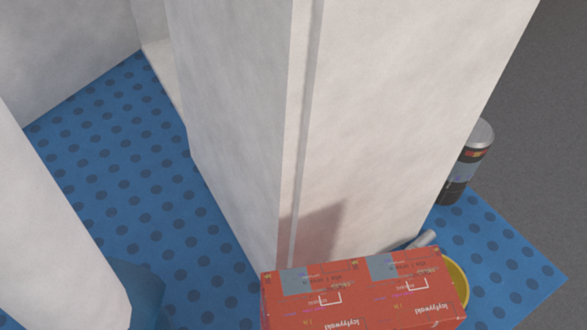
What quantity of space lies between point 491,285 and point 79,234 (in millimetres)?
490

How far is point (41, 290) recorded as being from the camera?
31.9 cm

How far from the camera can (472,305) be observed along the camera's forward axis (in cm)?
60.0

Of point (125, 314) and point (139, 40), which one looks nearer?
point (125, 314)

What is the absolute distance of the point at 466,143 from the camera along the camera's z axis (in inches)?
22.80

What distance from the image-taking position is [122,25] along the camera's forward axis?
2.542ft

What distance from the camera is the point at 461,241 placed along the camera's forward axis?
65.2 centimetres

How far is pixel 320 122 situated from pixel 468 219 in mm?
415

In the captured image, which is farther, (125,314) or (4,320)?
(4,320)

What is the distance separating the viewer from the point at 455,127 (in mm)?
456

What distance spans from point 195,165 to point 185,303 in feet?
0.659

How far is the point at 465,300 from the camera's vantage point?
22.26 inches

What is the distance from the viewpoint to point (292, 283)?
1.208 ft

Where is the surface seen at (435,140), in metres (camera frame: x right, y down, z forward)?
(0.129, -0.022, 0.455)

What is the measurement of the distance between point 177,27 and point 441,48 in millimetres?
270

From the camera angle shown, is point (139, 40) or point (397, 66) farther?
point (139, 40)

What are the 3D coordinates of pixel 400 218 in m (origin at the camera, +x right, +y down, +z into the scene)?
(0.121, 0.060, 0.565)
